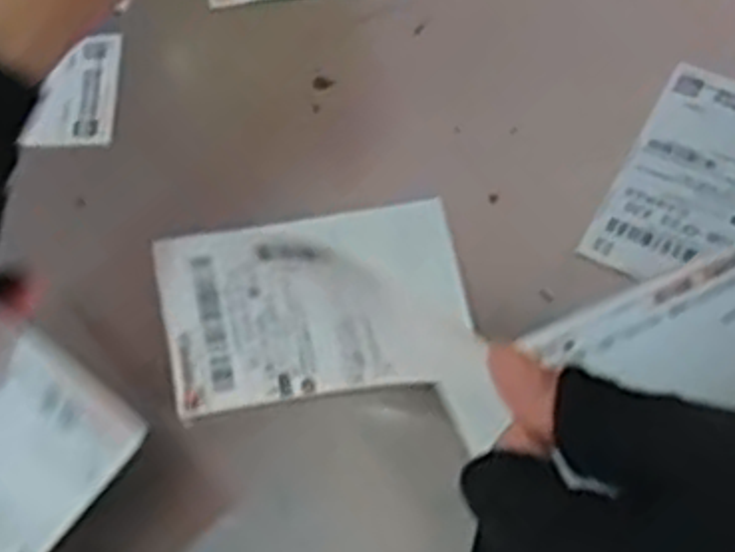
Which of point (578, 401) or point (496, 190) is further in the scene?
point (496, 190)

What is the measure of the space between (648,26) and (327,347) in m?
0.25

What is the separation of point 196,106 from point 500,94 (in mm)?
156

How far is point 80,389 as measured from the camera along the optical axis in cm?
40.6

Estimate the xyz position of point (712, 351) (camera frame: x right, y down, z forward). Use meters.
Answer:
(0.097, 0.021, 0.338)

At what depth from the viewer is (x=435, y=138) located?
58.0 cm

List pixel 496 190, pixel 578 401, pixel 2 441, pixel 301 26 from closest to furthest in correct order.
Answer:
pixel 578 401, pixel 2 441, pixel 496 190, pixel 301 26

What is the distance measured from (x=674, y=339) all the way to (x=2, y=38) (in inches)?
9.13

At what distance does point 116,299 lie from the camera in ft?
1.76

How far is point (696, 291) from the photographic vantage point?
0.34 meters

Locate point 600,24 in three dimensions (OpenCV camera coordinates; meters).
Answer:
(0.121, -0.131, 0.614)

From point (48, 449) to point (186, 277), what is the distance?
117 mm

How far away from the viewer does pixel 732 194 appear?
1.815 ft

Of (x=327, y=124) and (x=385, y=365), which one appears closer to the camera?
(x=385, y=365)

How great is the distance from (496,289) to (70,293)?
19.4cm

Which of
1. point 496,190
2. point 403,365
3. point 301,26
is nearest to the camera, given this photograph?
point 403,365

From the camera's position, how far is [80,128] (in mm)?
592

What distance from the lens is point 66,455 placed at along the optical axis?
1.328ft

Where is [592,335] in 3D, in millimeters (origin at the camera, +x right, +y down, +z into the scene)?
(63, 17, 333)

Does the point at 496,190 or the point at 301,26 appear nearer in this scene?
the point at 496,190

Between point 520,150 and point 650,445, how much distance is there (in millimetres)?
277

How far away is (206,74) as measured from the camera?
61.3 cm

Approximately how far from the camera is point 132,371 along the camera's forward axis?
0.53 m
